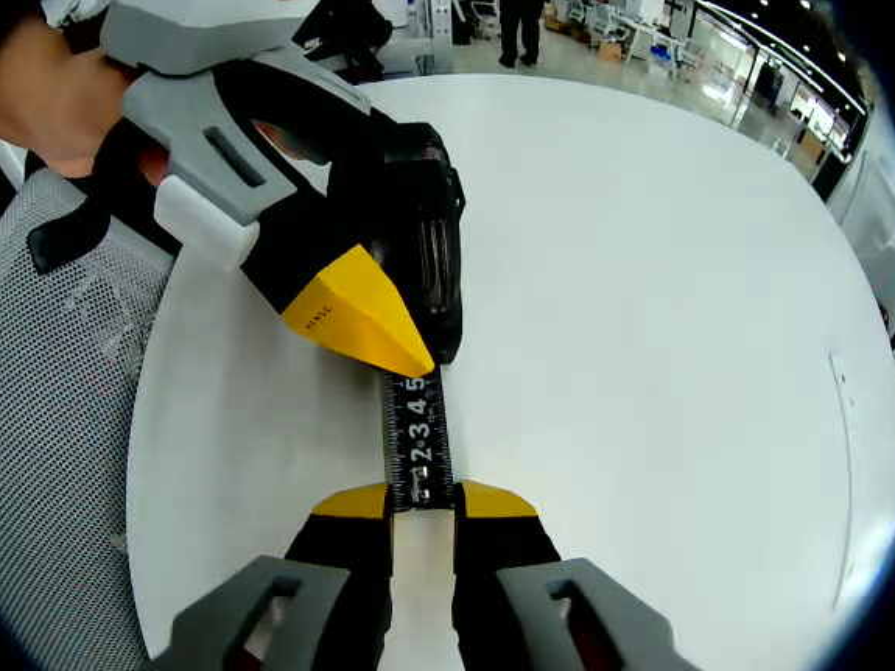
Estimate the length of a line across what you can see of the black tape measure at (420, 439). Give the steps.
Actual size ≈ 2.3 cm
Endpoints: (384, 443), (448, 437)
Size in pixels = √((448 - 384)² + (443 - 437)²) = 64 px
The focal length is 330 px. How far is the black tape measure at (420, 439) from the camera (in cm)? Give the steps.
Distance = focal length · actual size / size in pixels = 330 · 2.3 / 64 = 11.9 cm
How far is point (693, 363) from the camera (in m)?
0.137
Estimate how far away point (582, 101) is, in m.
0.290
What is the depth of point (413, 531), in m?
0.116
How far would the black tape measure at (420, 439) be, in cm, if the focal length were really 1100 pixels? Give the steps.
Distance = focal length · actual size / size in pixels = 1100 · 2.3 / 64 = 39.5 cm
